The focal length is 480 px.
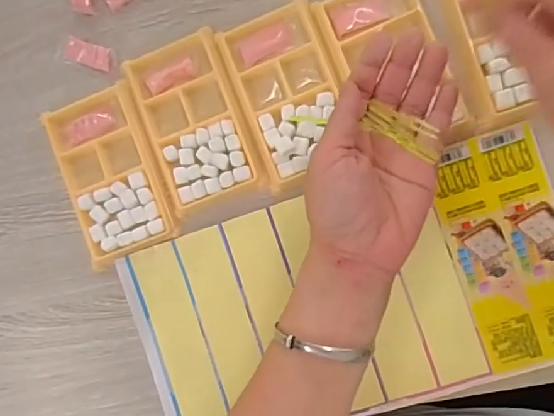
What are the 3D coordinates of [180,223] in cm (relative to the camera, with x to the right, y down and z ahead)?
(-7.8, 1.2, 38.2)

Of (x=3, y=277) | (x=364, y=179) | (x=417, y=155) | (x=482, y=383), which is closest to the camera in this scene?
(x=364, y=179)

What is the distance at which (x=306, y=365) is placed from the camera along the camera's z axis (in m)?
0.282

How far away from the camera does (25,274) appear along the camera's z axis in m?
0.398

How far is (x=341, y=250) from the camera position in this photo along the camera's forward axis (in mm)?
278

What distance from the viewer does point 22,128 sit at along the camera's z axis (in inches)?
16.08

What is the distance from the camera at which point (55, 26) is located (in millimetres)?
403

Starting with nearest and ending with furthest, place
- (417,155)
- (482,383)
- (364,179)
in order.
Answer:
(364,179) → (417,155) → (482,383)

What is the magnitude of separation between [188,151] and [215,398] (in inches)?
7.78

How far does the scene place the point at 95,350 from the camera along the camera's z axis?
387 millimetres

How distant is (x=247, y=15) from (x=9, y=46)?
213 mm

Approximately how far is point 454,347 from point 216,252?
0.200 metres

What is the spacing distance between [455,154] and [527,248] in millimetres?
87

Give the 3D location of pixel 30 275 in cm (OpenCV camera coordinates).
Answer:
(-21.1, 5.8, 39.8)

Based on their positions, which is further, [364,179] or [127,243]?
[127,243]

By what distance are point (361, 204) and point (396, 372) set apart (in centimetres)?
16.1

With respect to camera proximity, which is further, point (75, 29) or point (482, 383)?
point (75, 29)

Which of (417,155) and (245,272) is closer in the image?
(417,155)

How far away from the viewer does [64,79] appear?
0.398 metres

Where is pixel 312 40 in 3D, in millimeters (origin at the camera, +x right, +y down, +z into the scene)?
(27, -130, 376)

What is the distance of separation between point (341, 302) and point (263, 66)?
198 millimetres

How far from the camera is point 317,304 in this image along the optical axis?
28.0cm

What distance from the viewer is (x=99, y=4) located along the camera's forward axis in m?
0.399
